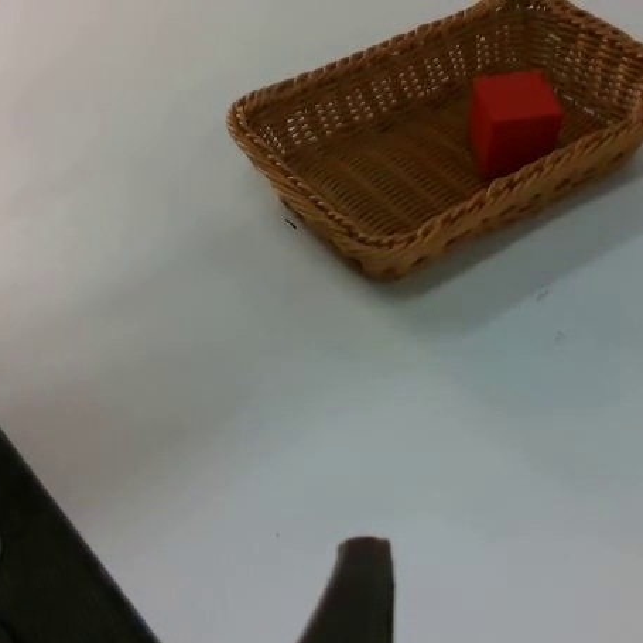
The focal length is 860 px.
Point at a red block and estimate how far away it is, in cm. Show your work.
Pixel: (516, 112)
Endpoints: (469, 130), (561, 119)
Size in the image = √((561 - 469)² + (130 - 119)²) = 93 px
Real size ≈ 6.6 cm
Distance from the camera = focal length × real size / size in the image = 860 × 6.6 / 93 = 61.0 cm
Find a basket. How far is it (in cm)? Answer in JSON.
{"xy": [359, 140], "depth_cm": 65.3}
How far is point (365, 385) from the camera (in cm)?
51.1
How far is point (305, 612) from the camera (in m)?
0.416
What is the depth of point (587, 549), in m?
0.433
